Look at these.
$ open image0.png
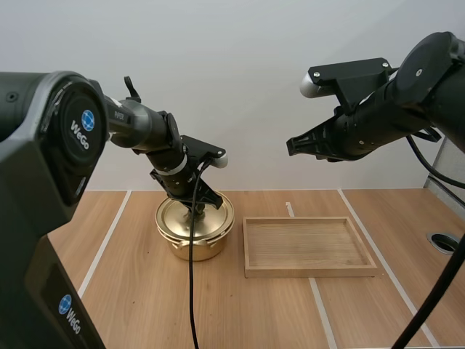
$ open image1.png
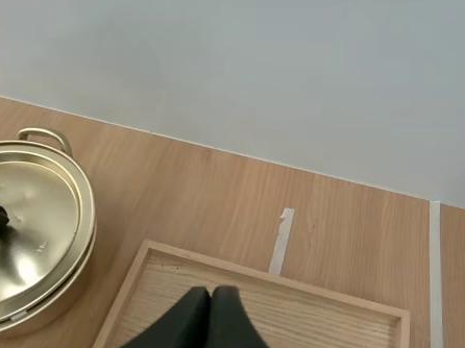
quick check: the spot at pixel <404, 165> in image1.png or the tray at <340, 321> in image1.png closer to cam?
The tray at <340, 321> in image1.png.
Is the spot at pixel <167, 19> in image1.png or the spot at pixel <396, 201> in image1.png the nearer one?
The spot at pixel <167, 19> in image1.png.
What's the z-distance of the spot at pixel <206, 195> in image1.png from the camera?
45.7cm.
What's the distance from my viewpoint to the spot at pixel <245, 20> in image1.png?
34.9cm.
